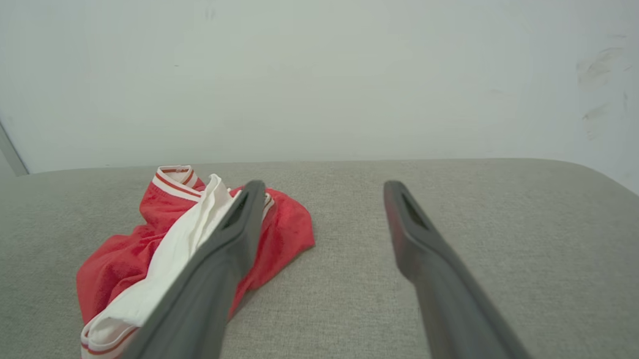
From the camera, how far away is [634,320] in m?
0.214

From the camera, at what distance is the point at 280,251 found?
0.933ft

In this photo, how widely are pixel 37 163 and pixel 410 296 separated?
1046 millimetres

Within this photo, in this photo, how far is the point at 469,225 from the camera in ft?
1.043

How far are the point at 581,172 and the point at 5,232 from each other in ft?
2.611

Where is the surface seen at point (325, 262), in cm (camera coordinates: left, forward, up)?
(-0.6, 28.3, -7.8)

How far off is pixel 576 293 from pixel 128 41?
2.702 feet

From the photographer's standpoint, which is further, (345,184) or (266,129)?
(266,129)

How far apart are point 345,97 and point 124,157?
1.916 ft

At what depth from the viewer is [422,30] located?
0.544 m

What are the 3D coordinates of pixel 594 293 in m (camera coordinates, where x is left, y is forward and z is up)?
(-0.225, 0.237, -0.094)

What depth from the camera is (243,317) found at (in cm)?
24.1

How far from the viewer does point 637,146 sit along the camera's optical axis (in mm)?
586

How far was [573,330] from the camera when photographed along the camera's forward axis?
21.2cm

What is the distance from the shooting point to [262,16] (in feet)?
1.863

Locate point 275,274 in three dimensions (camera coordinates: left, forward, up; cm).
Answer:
(3.9, 27.2, -8.6)

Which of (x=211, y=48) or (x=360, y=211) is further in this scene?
(x=211, y=48)

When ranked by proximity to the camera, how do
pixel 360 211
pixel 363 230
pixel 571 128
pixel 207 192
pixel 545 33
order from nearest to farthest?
pixel 207 192, pixel 363 230, pixel 360 211, pixel 545 33, pixel 571 128

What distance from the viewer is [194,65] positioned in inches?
24.75

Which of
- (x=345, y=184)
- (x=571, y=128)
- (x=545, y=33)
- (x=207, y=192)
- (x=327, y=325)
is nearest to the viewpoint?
(x=327, y=325)

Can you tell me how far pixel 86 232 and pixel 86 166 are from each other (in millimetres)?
562

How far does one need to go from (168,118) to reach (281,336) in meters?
0.625
